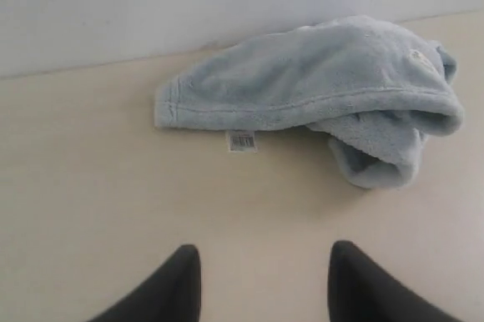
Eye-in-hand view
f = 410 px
The horizontal direction the small white label must move in the image to reach the towel at [317, 80] is right.
Toward the towel at [317, 80], the small white label must move in the image in this vertical direction: up.
